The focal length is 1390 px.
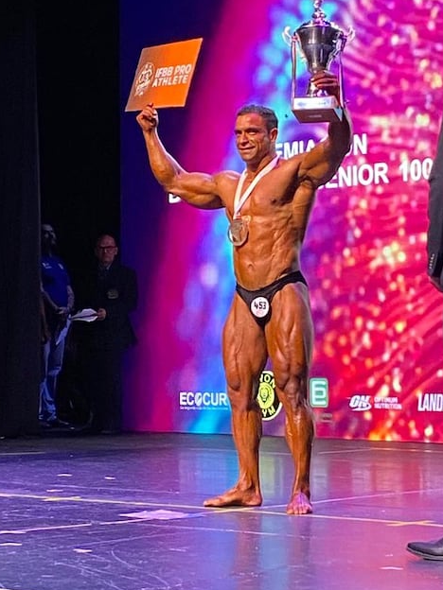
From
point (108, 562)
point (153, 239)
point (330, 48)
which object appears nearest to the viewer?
point (108, 562)

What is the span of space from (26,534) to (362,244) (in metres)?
5.53

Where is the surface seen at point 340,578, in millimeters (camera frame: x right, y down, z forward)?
(305, 727, 3584)

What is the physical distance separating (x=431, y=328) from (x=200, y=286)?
2.16 meters

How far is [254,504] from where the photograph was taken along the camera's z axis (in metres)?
5.32

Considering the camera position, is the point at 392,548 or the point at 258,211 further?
the point at 258,211

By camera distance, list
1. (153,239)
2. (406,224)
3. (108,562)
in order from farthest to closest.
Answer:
(153,239), (406,224), (108,562)

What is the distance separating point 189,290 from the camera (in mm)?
10851

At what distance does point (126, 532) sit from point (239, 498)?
827 mm

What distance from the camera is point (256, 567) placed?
375 centimetres

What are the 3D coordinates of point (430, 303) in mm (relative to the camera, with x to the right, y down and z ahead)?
(1406, 55, 9355)

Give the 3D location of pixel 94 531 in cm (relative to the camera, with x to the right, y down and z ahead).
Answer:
(-42, 78, 462)

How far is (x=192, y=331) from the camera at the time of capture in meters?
10.8

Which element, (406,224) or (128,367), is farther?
(128,367)

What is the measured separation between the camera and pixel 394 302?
9549 mm

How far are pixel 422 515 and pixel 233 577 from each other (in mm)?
1572

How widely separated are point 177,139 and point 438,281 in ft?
24.0

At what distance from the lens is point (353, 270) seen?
9.79 m

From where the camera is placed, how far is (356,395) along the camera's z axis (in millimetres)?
9784

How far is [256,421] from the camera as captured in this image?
5.37 meters

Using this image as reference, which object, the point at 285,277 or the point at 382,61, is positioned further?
the point at 382,61

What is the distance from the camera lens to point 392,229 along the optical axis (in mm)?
9585

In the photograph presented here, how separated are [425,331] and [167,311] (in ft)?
8.08
